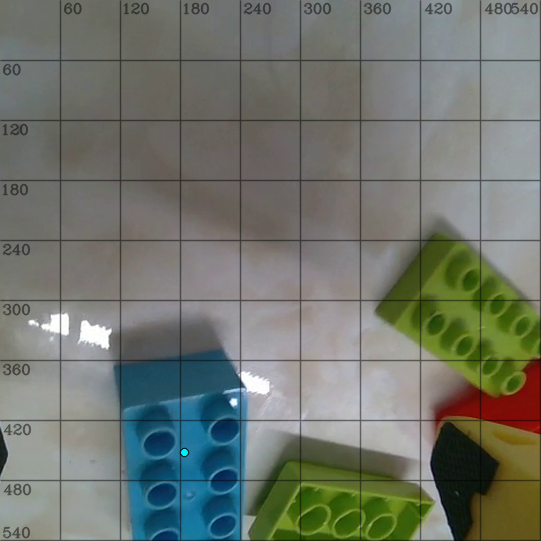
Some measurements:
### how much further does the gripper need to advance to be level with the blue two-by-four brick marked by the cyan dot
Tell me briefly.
1.2 cm.

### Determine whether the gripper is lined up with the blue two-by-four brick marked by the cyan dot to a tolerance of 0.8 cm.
No

